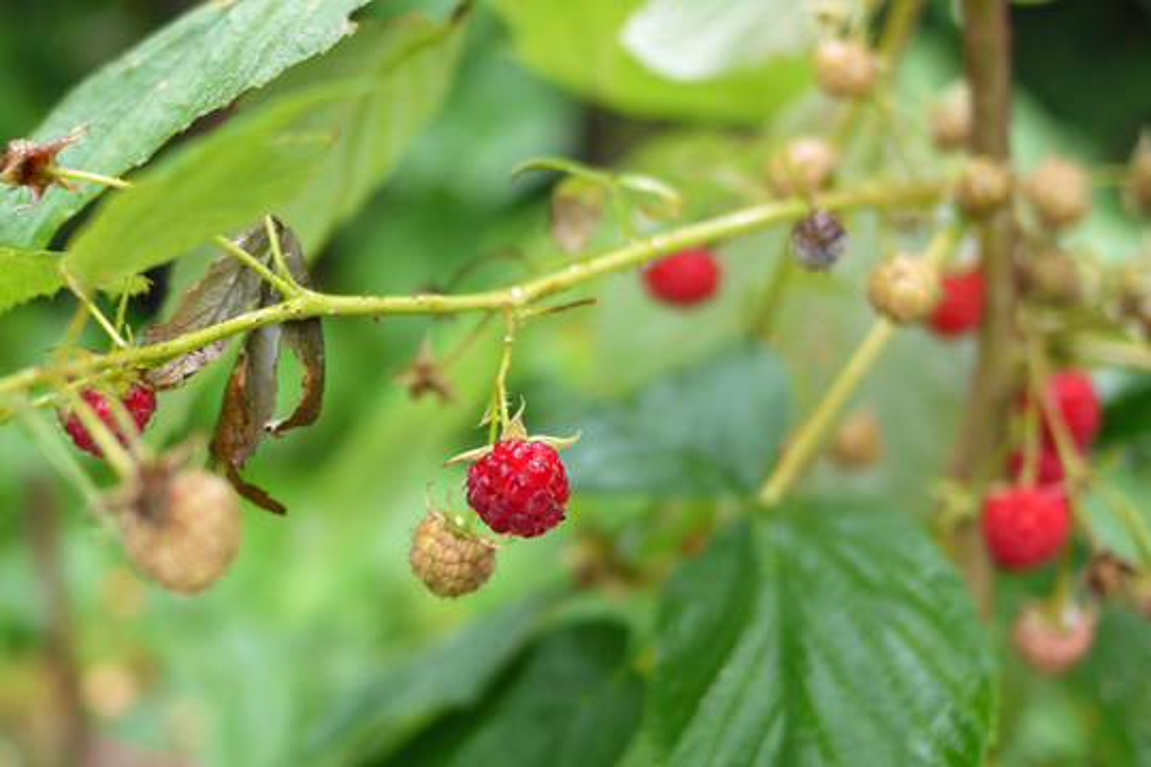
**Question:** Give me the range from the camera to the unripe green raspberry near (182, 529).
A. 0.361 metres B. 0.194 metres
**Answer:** B

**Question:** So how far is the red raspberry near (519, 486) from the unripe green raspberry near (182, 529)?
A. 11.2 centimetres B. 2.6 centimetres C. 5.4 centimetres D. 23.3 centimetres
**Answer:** C

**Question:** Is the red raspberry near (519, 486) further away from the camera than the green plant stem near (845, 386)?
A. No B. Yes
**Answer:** A

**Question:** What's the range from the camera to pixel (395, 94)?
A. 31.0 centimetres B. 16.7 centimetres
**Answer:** A

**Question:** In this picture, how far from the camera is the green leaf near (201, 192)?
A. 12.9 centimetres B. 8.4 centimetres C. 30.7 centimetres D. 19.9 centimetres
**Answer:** D

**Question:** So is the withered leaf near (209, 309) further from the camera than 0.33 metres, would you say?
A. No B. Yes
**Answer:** A

